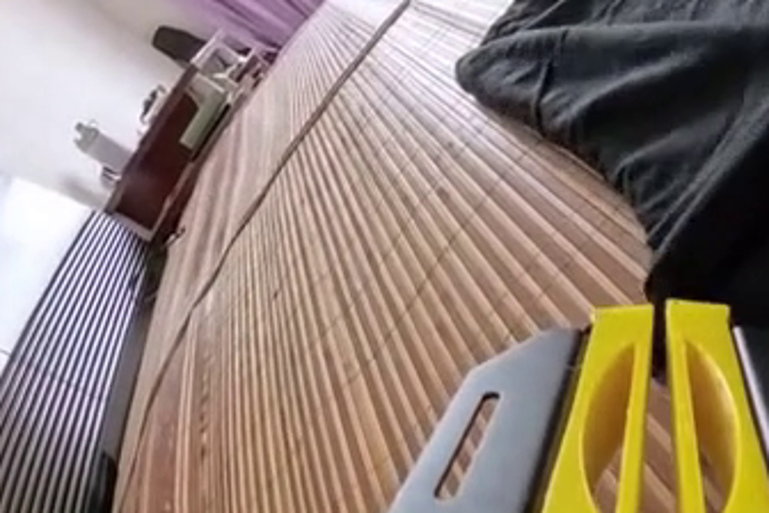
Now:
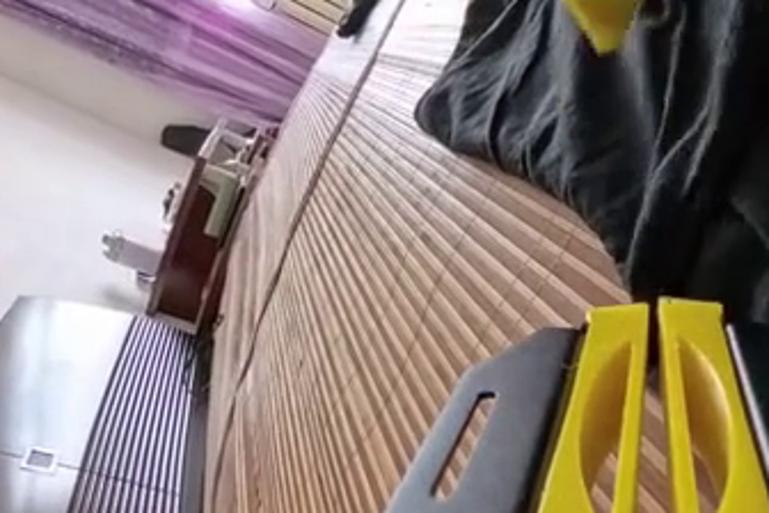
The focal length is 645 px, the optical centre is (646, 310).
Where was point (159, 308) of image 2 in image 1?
[117, 207]
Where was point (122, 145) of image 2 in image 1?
[113, 36]
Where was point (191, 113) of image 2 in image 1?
[188, 19]
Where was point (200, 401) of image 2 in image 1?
[143, 311]
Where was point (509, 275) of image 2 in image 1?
[533, 247]
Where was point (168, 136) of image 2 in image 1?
[161, 37]
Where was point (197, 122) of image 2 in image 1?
[193, 29]
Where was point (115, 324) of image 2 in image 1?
[71, 214]
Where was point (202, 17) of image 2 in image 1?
out of view
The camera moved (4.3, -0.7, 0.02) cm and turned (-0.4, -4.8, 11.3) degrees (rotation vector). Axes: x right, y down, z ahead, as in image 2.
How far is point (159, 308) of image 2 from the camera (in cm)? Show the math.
Match in image 1: (117, 207)
Lens distortion: too large to triangulate
Estimated depth: about 241.9 cm
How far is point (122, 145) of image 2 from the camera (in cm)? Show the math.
Match in image 1: (113, 36)
Lens distortion: too large to triangulate
Estimated depth: about 390.4 cm
